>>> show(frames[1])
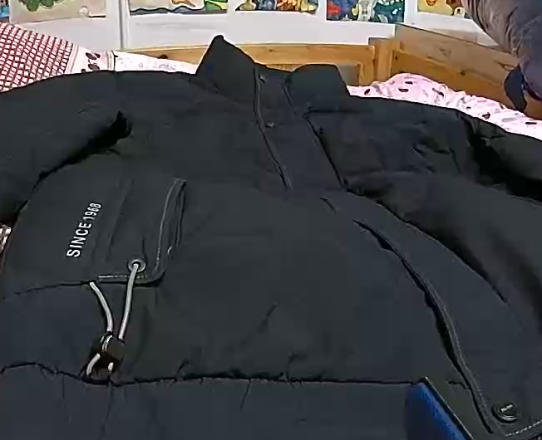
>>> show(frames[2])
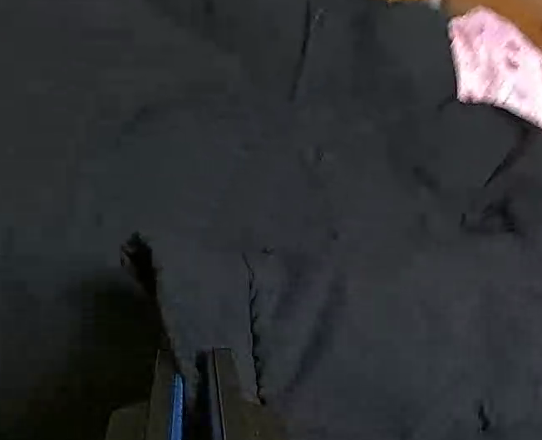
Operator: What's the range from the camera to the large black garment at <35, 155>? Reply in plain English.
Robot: In camera coordinates, the large black garment at <35, 155> has a depth of 17.8 cm.
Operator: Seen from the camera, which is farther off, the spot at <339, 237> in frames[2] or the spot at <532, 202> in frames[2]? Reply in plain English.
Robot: As for the spot at <339, 237> in frames[2] and the spot at <532, 202> in frames[2], the farther away is the spot at <532, 202> in frames[2].
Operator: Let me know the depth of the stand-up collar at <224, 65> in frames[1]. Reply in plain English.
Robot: The image puts the stand-up collar at <224, 65> in frames[1] at a depth of 69.2 cm.
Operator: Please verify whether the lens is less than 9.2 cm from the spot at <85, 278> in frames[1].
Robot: No
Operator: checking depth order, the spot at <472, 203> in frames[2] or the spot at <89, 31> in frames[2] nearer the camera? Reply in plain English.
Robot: Between the spot at <472, 203> in frames[2] and the spot at <89, 31> in frames[2], the one closer to the camera is the spot at <89, 31> in frames[2].
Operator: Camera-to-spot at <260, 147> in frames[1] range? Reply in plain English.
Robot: Along the camera's viewing axis, the spot at <260, 147> in frames[1] is 58.4 cm out.
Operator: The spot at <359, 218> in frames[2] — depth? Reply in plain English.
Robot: The camera is separated from the spot at <359, 218> in frames[2] by 25.1 cm.
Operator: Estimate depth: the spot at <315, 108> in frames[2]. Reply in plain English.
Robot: The spot at <315, 108> in frames[2] lies at roughly 28.4 cm from the camera.
